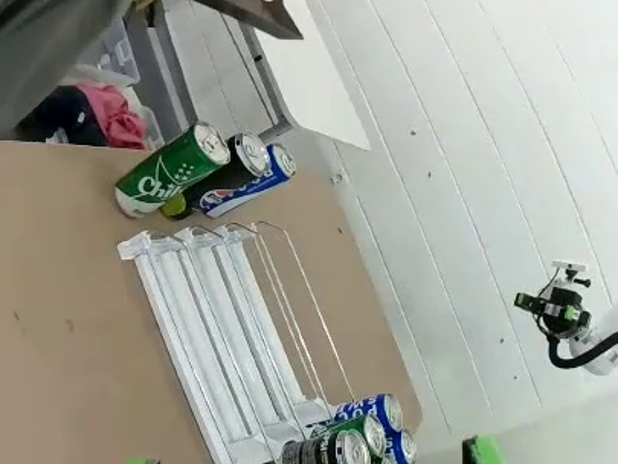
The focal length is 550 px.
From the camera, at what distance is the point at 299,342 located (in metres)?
0.815

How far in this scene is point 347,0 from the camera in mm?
2175

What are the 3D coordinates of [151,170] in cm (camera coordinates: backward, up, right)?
(-55.6, 6.6, -16.2)

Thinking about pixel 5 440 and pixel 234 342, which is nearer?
pixel 5 440

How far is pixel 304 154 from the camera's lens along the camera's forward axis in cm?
227.1

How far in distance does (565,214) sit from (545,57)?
1.999 feet

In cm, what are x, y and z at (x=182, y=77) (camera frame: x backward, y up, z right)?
(-253.4, 74.6, -60.3)

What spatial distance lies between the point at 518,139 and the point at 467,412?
108.2 cm

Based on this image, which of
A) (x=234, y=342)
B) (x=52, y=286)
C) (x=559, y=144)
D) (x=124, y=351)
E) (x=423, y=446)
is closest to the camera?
(x=52, y=286)

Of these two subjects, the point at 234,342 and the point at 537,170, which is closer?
the point at 234,342

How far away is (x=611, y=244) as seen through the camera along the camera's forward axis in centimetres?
185.9

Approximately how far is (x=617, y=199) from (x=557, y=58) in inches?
22.78

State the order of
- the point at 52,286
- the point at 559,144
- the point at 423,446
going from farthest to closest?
the point at 423,446, the point at 559,144, the point at 52,286

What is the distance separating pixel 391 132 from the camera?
213.6 cm

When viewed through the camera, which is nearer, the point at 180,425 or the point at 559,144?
the point at 180,425

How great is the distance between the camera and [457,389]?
2061mm

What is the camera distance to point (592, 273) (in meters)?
1.887

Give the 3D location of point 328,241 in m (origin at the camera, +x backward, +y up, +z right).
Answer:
(-1.069, -0.019, 0.038)

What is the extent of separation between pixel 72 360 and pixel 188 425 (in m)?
0.152

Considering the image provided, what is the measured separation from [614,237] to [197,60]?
1965 millimetres

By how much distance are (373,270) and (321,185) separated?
1070mm

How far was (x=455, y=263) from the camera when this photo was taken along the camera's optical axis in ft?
6.754

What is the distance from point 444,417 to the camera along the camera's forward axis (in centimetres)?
207.9
